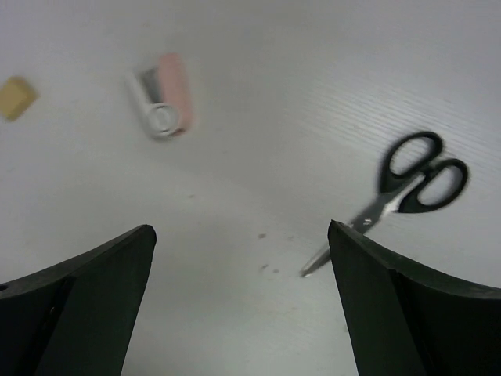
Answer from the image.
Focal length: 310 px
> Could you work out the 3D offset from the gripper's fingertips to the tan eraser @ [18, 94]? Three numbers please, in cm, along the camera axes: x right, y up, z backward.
(-19.9, 10.3, -11.8)
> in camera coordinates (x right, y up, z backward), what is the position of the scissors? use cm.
(12.0, 0.0, -25.0)
